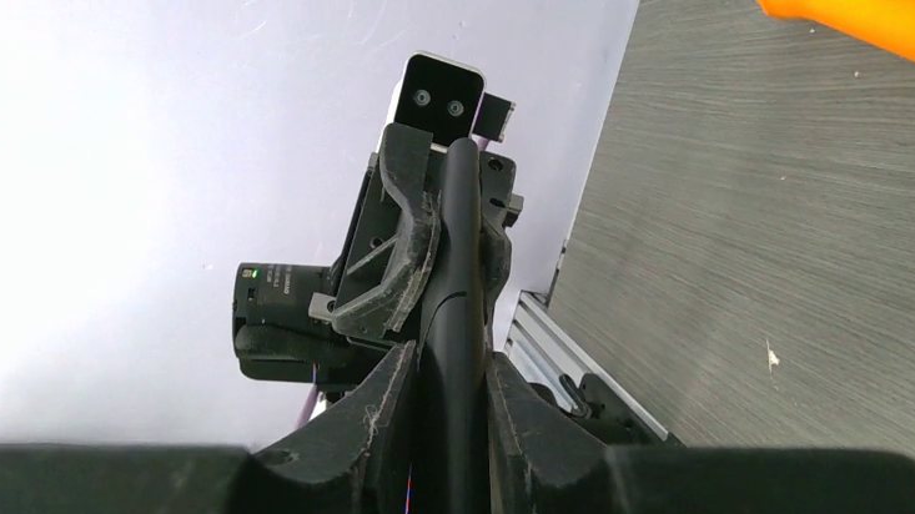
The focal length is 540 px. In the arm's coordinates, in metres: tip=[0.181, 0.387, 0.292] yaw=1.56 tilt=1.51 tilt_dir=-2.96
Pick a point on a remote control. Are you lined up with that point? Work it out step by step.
Remote control: at (455, 286)
Where the gripper would land, going straight down: right of the picture
Gap right in the picture ≈ 0.017 m (measured in the arm's xy plane; from this camera angle, the point appears left of the landing spot)
Gap up in the picture ≈ 0.014 m
Picture right, in the arm's axes = (cos(yaw), sin(yaw)) = (cos(1.56), sin(1.56)) = (0.011, 1.000)
Picture up, in the arm's axes = (-sin(yaw), cos(yaw)) = (-1.000, 0.011)
Move = gap right · picture right + gap up · picture up = 0.017 · (0.011, 1.000) + 0.014 · (-1.000, 0.011) = (-0.014, 0.017) m
New position = tip + move = (0.181, 0.387) + (-0.014, 0.017) = (0.167, 0.404) m
Length of the move = √((-0.014)² + 0.017²) = 0.022 m
Lined up (within 0.02 m)? 0.022 ≥ 0.02, so no
